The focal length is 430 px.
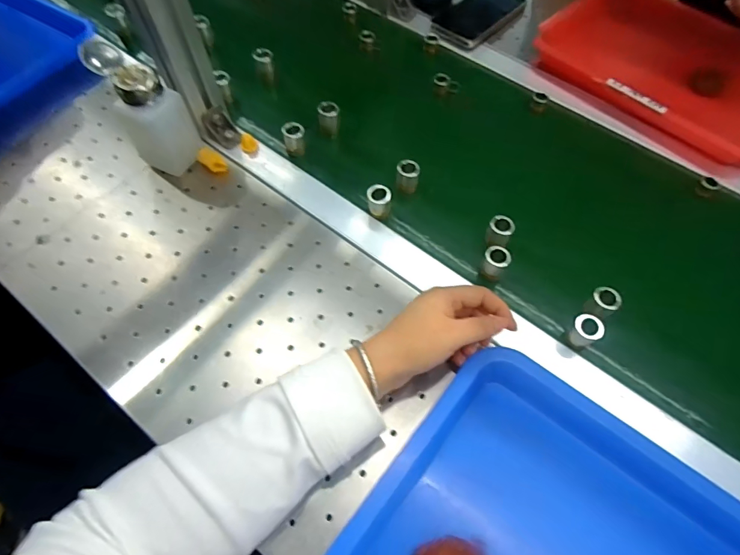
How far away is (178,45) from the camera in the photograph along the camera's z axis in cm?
42.8

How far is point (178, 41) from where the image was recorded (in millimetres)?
427

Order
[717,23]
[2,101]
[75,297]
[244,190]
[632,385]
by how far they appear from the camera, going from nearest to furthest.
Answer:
1. [632,385]
2. [75,297]
3. [244,190]
4. [2,101]
5. [717,23]

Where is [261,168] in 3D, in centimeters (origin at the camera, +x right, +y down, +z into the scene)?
(-12.1, -12.3, 49.4)

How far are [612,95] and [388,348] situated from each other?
1.473 feet

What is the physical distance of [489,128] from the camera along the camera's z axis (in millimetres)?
541

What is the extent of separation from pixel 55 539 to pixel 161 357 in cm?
15.9

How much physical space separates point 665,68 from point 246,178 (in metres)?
0.560

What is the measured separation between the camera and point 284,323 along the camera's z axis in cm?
40.3

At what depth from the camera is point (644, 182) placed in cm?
47.6

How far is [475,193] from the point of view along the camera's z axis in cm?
49.9

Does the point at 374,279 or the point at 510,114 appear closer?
the point at 374,279

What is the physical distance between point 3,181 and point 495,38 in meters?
0.643

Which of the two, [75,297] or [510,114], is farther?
[510,114]

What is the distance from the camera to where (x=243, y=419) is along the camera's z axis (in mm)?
296

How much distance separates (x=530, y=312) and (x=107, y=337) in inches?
15.47

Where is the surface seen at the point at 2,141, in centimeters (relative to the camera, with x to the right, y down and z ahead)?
(-41.6, -15.4, 51.4)

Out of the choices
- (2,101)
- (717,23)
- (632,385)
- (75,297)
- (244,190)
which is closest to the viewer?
(632,385)

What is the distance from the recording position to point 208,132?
1.640ft

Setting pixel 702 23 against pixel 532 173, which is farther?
pixel 702 23

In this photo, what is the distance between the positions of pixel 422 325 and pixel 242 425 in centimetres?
14.5

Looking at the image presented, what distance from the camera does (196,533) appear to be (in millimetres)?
269

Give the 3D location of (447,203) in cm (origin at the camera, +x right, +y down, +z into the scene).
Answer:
(9.0, -8.4, 48.8)
